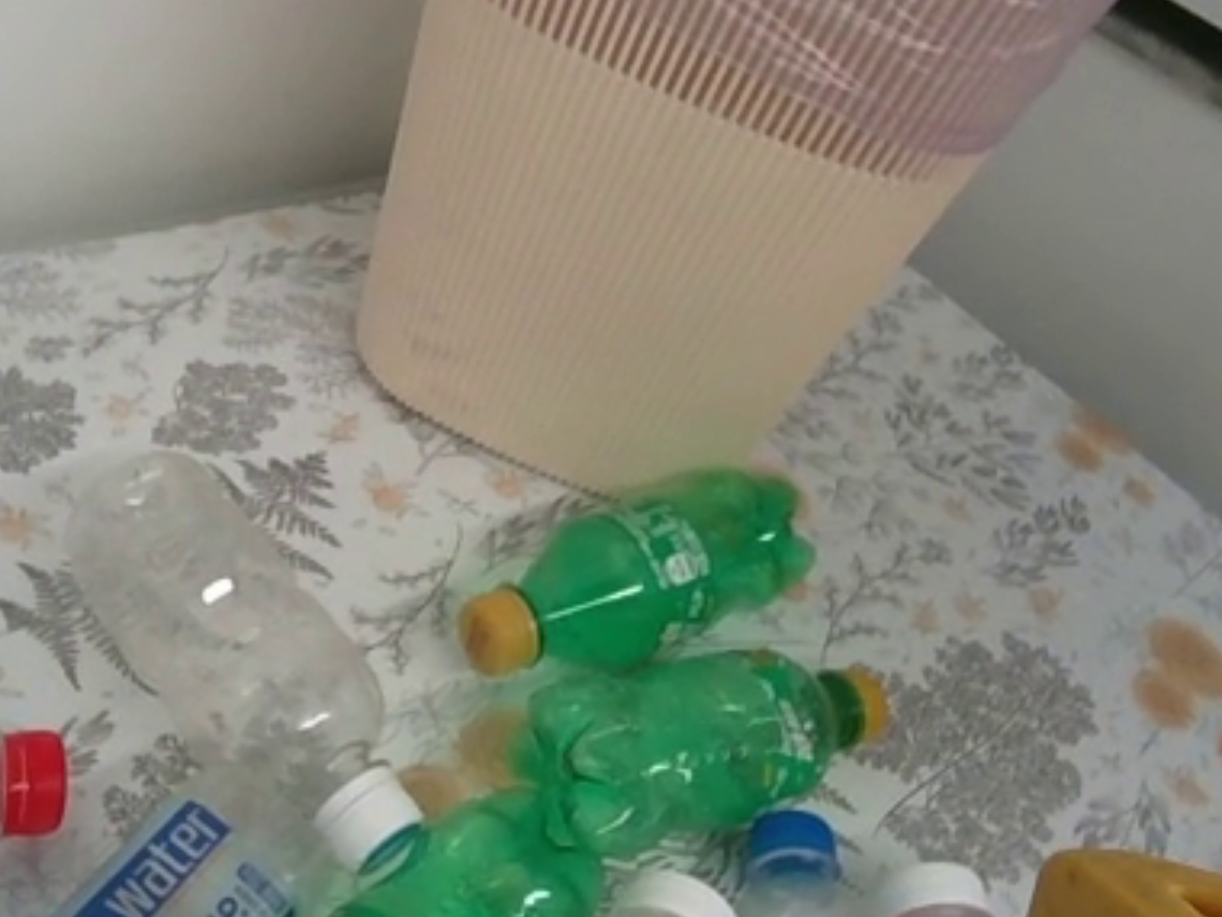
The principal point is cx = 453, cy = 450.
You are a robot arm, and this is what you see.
Q: how far is the green bottle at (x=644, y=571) from the camera along each axis (x right, y down, z forward)? give three numbers in centimetres.
A: (7.1, 4.5, 47.8)
